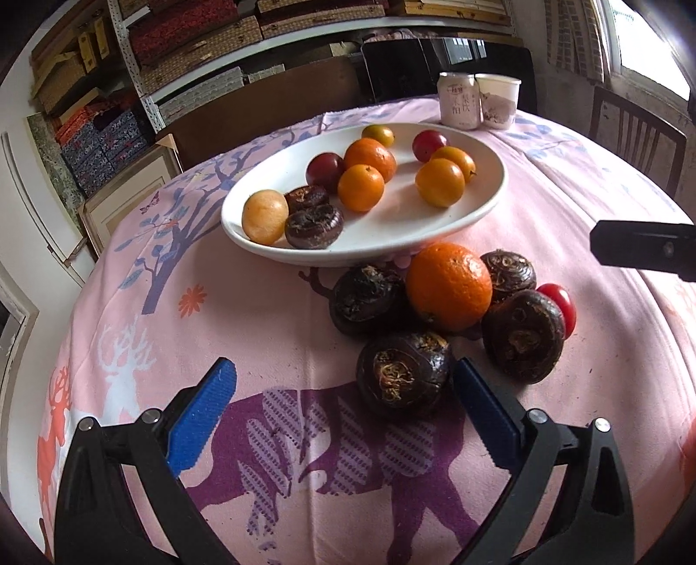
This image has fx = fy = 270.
The distance between the lens and the point at (171, 296) is 21 cm.
Along the camera's viewing axis, the point at (375, 93) is 87 cm out.
The camera is separated from the point at (479, 157) by 21 cm.
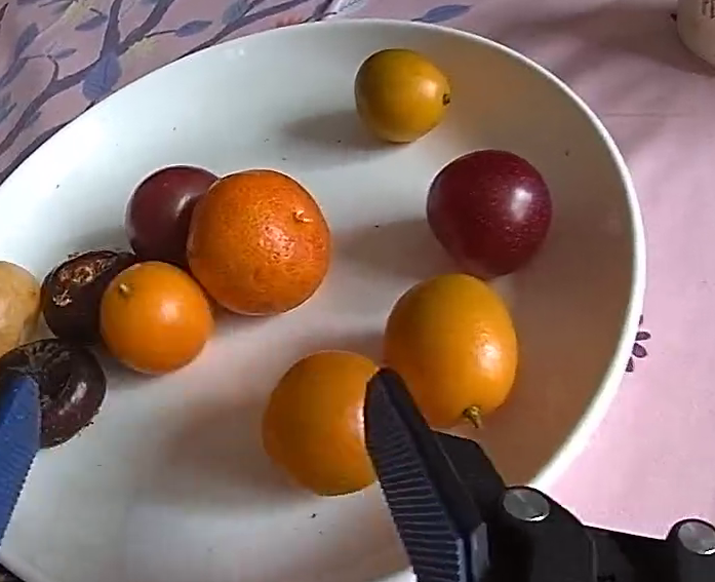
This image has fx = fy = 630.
The distance between the lens and the point at (609, 577) is 8 cm.
Along the camera's viewing axis, the point at (172, 237) is 21 cm out.
The camera is separated from the point at (613, 354) by 15 cm.
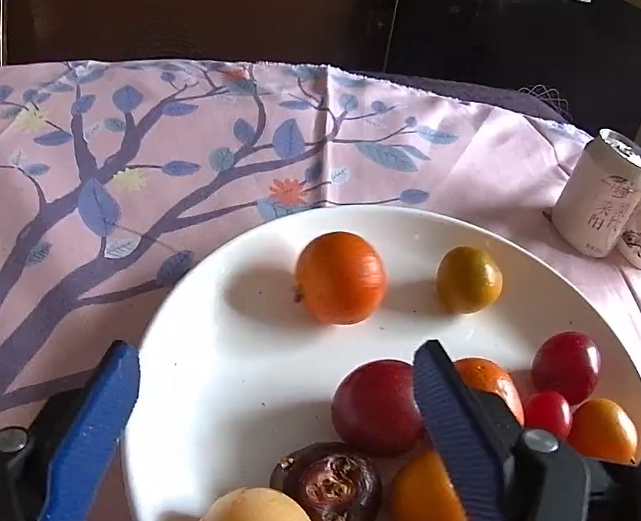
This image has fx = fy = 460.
The distance between the lens and the point at (507, 293) is 26 cm.
Along the camera's viewing axis, the point at (182, 374) is 18 cm out.
The camera is separated from the point at (155, 249) by 25 cm.
